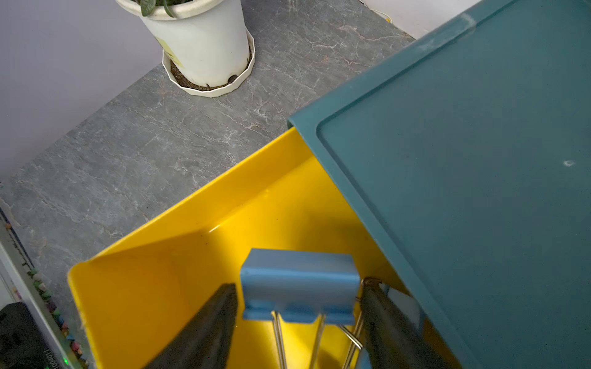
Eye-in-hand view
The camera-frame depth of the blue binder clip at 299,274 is 88 mm.
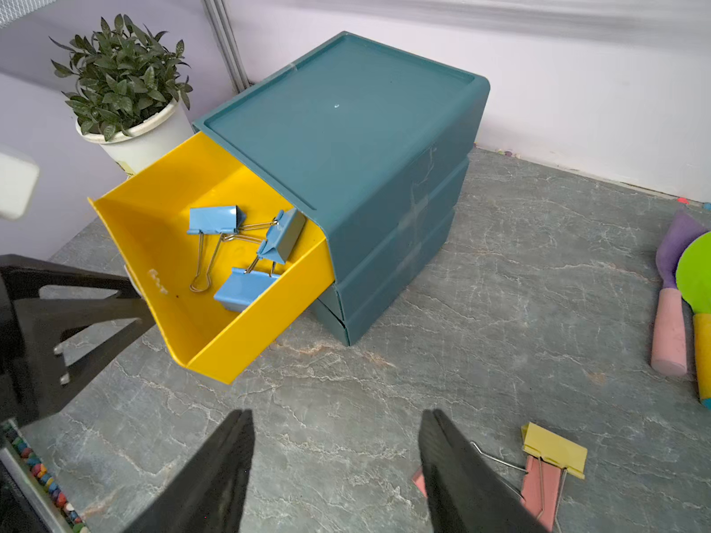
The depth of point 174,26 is 555 mm.
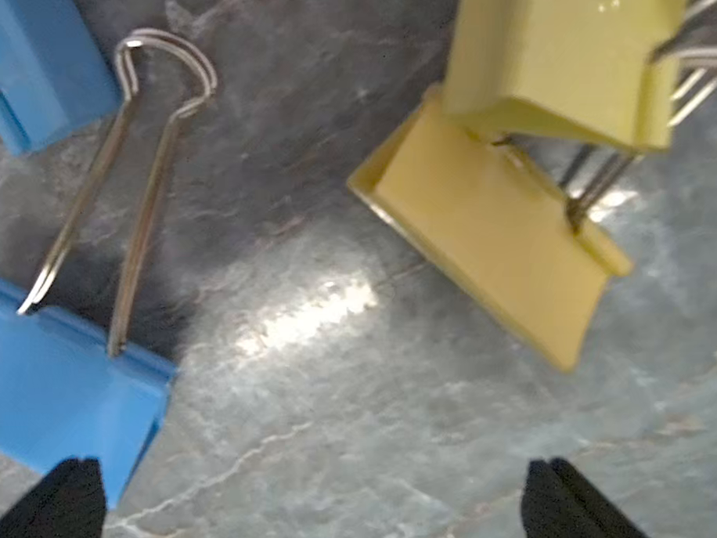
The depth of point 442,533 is 151 mm.
